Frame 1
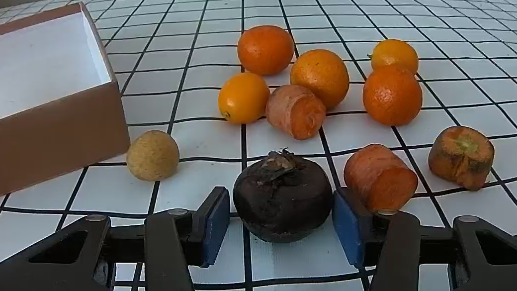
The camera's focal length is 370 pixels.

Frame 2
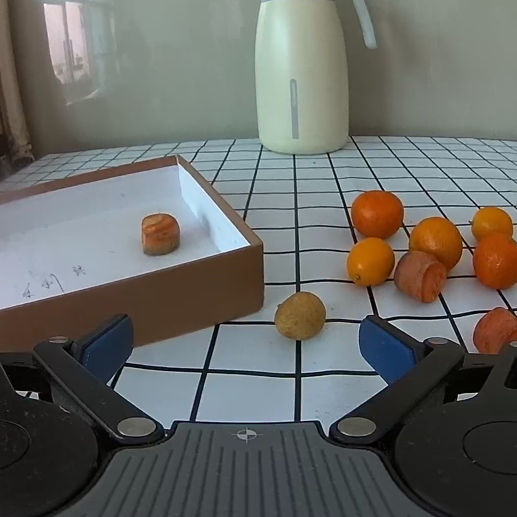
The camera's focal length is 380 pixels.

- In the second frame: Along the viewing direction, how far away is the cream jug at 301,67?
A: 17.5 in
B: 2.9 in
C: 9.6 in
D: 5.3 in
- A
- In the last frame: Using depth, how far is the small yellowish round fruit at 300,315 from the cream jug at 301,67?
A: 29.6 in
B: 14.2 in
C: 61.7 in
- B
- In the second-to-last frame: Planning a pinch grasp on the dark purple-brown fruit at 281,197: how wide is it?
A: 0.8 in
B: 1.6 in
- B
